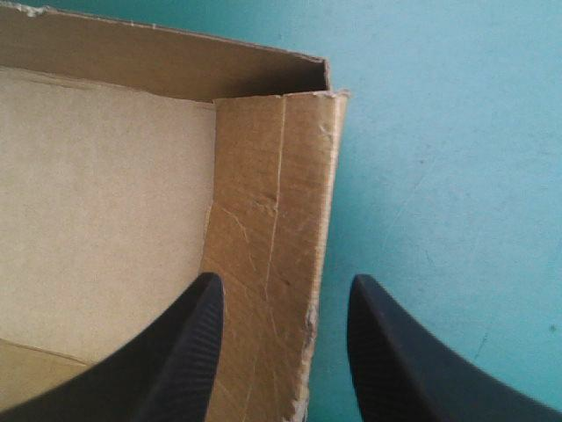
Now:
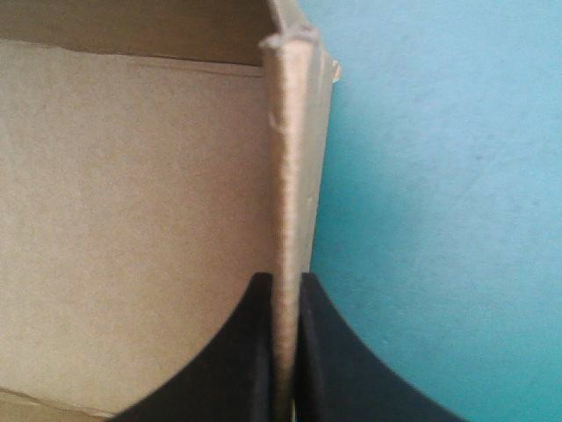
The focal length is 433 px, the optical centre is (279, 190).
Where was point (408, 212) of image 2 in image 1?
[375, 205]
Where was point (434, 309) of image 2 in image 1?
[400, 281]
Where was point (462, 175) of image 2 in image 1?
[411, 175]
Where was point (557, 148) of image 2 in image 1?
[478, 152]
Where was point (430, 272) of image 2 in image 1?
[395, 251]
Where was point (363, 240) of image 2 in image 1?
[342, 228]
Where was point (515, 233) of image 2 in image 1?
[455, 217]
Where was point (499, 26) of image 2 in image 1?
[427, 69]
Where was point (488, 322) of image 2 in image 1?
[443, 289]
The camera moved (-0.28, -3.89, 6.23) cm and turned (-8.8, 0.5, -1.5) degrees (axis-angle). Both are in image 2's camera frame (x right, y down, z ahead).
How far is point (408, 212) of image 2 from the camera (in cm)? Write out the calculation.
Same point in image 1: (375, 205)
Lens distortion: small
Without the rotation = (375, 205) rotated by (8.8, -0.5, 1.5) degrees = (372, 141)
Shift in y = 141 - 212 = -71 px
Pixels from centre = 141 - 190 = -49 px
Depth = (focal length × move down - pixels from centre × move ahead) / shift = (433 × (-3.89) - (-49) × 6.23) / (-71) = (-1684.37 - (-305.27)) / (-71) = -1379.1 / (-71) = 19.4 cm
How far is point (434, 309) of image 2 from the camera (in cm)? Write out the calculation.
Same point in image 1: (400, 281)
Lens distortion: small
Without the rotation = (400, 281) rotated by (8.8, -0.5, 1.5) degrees = (392, 216)
Shift in y = 216 - 309 = -93 px
Pixels from centre = 216 - 190 = 26 px
Depth = (focal length × move down - pixels from centre × move ahead) / shift = (433 × (-3.89) - 26 × 6.23) / (-93) = (-1684.37 - 161.98) / (-93) = -1846.35 / (-93) = 19.9 cm
